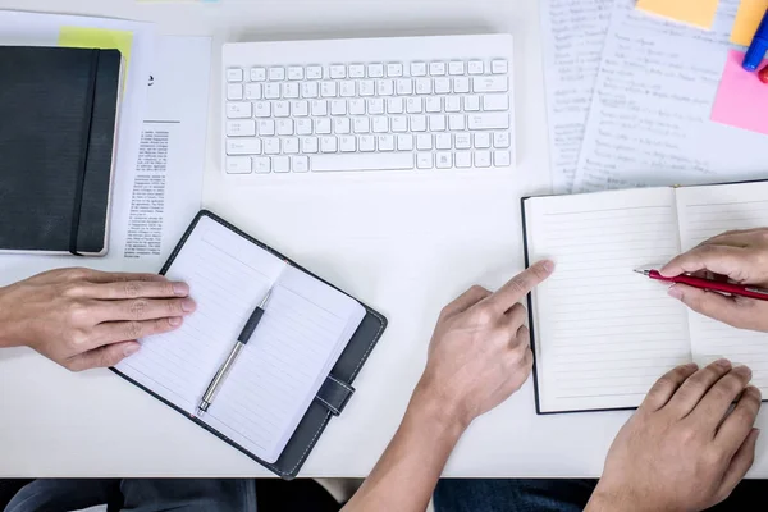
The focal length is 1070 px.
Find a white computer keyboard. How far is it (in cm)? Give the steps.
Pixel: (369, 106)
Opposite edges: (225, 112), (512, 101)
Apparent span = sqrt((512 - 225)^2 + (112 - 101)^2) = 287 px
Actual span: about 28.2 cm
Depth = focal length * actual span / apparent span = 1070 * 28.2 / 287 = 105.1 cm
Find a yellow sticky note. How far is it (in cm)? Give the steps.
Pixel: (97, 40)
Opposite edges: (59, 33), (132, 45)
Apparent span = sqrt((132 - 59)^2 + (45 - 33)^2) = 74 px
Actual span: about 7.6 cm
Depth = focal length * actual span / apparent span = 1070 * 7.6 / 74 = 109.9 cm
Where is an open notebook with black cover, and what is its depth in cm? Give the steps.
Pixel: (273, 357)
Opposite edges: (178, 245), (321, 432)
Apparent span = sqrt((321 - 178)^2 + (432 - 245)^2) = 235 px
Actual span: about 22.7 cm
Depth = focal length * actual span / apparent span = 1070 * 22.7 / 235 = 103.4 cm
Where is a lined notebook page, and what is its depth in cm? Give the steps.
Pixel: (603, 298)
Opposite edges: (600, 408), (608, 193)
Apparent span = sqrt((608 - 600)^2 + (408 - 193)^2) = 215 px
Actual span: about 20.6 cm
Depth = focal length * actual span / apparent span = 1070 * 20.6 / 215 = 102.5 cm
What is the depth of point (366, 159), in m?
1.05
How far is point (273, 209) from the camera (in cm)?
107.1
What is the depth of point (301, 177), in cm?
106.2
